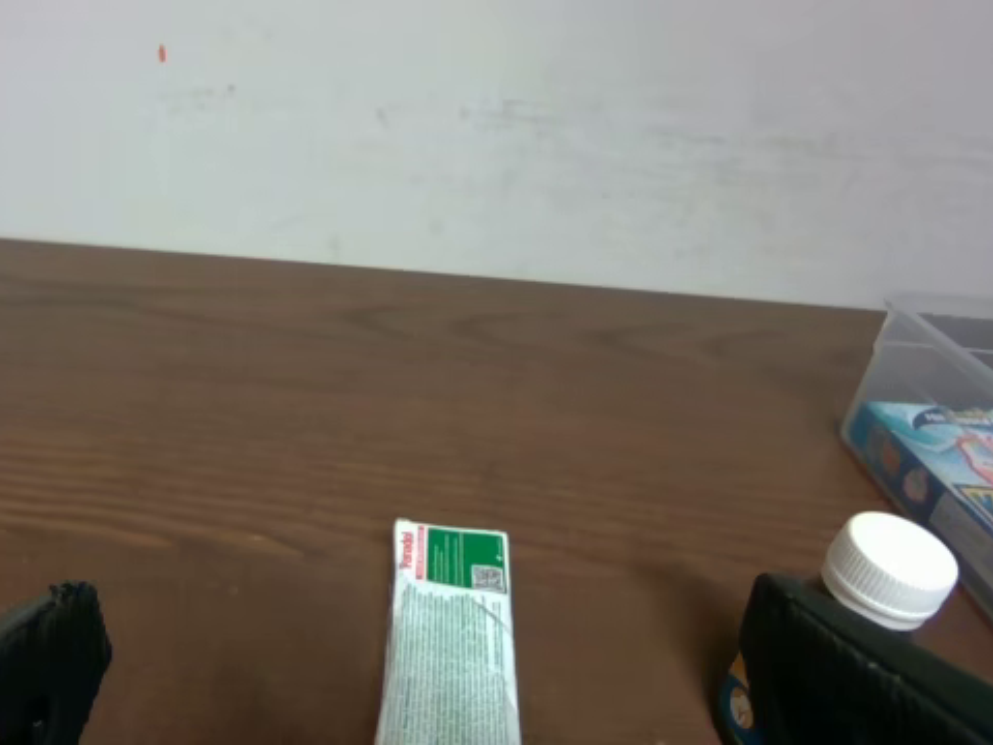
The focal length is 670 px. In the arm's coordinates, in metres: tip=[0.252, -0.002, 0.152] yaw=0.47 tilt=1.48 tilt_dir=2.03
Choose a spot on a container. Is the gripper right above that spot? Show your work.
Container: at (952, 433)
Where the gripper would land: below the picture
Error right in the picture ≈ 0.303 m
Error up in the picture ≈ 0.225 m
Picture right, in the arm's axes = (cos(yaw), sin(yaw)) = (cos(0.47), sin(0.47)) = (0.892, 0.453)
Picture up, in the arm's axes = (-sin(yaw), cos(yaw)) = (-0.453, 0.892)
Move = error right × picture right + error up × picture up = 0.303 × (0.892, 0.453) + 0.225 × (-0.453, 0.892) = (0.168, 0.338) m
Target = tip + move = (0.252, -0.002) + (0.168, 0.338) = (0.420, 0.336) m
Distance to move = √(0.168² + 0.338²) = 0.377 m
Lined up (within 0.02 m)? 0.377 ≥ 0.02, so no
